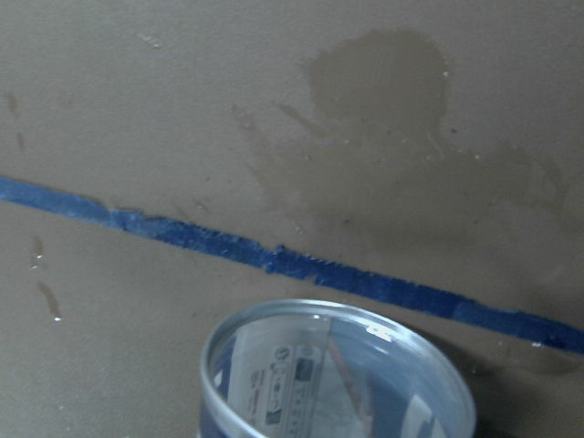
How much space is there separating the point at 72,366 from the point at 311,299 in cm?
11.4

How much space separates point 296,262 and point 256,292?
0.065 ft

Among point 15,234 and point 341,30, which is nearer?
point 341,30

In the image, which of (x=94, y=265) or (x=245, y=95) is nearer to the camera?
(x=245, y=95)

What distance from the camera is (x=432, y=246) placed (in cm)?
14.4

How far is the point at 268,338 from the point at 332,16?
109 mm

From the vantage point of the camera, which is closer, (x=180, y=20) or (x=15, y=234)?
(x=180, y=20)

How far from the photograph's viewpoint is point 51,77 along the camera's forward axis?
156 mm

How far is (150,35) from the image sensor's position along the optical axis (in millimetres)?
146

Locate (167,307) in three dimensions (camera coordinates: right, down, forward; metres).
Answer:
(-0.050, 0.034, 0.170)

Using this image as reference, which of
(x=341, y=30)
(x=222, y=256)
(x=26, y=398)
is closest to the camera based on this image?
(x=341, y=30)

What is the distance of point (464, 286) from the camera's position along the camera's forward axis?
14.5 centimetres

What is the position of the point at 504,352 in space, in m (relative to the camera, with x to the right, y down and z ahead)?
(0.074, 0.046, 0.148)

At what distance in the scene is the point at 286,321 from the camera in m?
0.151

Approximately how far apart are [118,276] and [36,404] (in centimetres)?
8.4

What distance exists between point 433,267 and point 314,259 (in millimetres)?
41

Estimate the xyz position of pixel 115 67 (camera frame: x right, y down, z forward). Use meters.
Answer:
(-0.063, -0.055, 0.151)

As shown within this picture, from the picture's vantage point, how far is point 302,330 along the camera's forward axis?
151 millimetres

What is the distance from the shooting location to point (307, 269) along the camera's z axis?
6.09 inches

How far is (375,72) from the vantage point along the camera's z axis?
13.5 cm

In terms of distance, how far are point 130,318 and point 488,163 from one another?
147 millimetres

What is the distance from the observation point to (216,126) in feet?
0.488

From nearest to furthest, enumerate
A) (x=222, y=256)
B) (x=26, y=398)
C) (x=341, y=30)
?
1. (x=341, y=30)
2. (x=222, y=256)
3. (x=26, y=398)
